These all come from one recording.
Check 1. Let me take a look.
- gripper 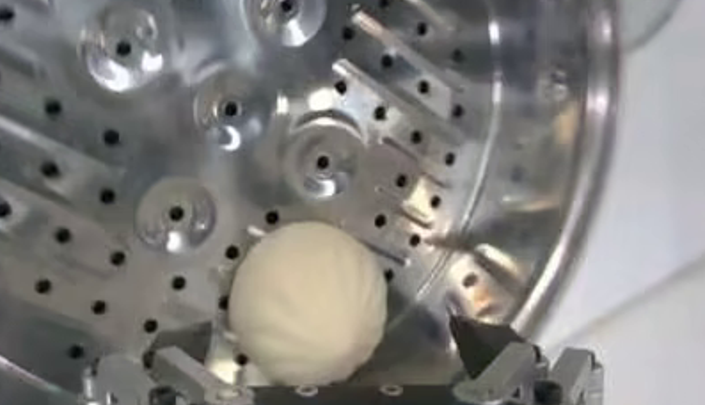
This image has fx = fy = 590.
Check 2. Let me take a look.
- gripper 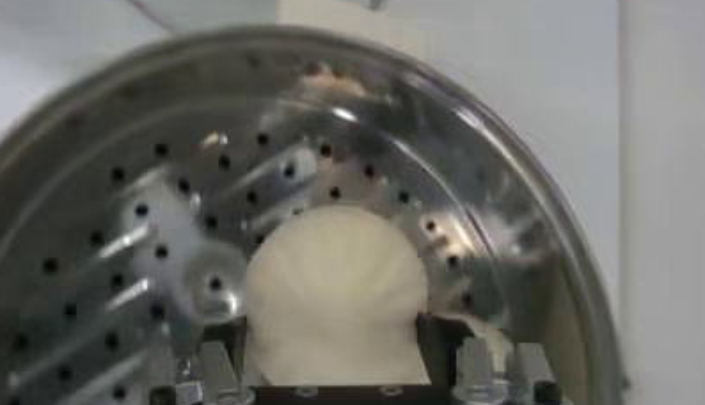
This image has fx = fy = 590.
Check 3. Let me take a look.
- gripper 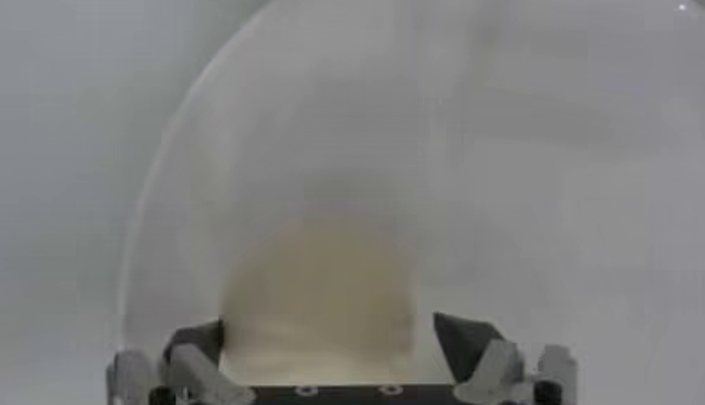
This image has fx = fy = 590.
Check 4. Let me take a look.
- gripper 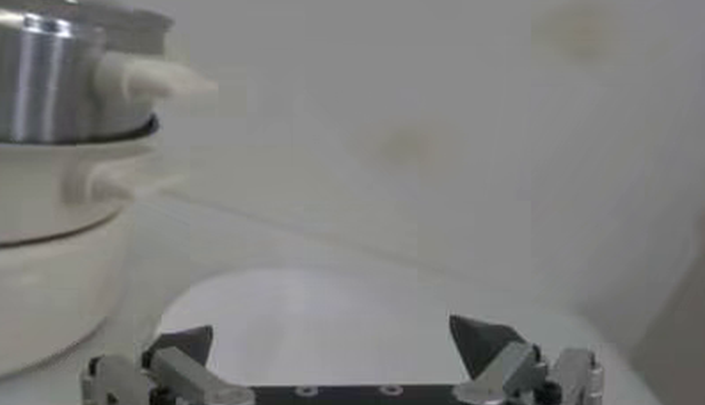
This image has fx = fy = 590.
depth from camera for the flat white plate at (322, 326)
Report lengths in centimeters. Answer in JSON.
{"value_cm": 49.2}
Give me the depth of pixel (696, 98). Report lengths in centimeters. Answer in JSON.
{"value_cm": 69.9}
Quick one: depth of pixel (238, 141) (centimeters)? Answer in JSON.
{"value_cm": 70.7}
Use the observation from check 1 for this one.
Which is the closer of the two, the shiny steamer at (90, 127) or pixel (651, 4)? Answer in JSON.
{"value": "shiny steamer at (90, 127)"}
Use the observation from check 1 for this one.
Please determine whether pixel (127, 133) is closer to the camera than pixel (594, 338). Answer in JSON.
{"value": true}
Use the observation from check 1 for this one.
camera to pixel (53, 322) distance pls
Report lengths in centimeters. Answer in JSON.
{"value_cm": 24.0}
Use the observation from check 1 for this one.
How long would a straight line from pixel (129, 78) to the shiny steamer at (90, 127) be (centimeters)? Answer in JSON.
{"value_cm": 2.5}
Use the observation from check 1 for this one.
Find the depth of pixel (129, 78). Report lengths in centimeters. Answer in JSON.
{"value_cm": 23.1}
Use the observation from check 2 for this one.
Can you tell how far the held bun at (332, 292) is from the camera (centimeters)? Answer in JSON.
{"value_cm": 23.5}
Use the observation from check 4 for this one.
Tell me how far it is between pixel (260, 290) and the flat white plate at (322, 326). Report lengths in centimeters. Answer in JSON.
{"value_cm": 6.0}
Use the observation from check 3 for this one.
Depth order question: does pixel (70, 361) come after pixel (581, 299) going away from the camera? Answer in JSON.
{"value": false}
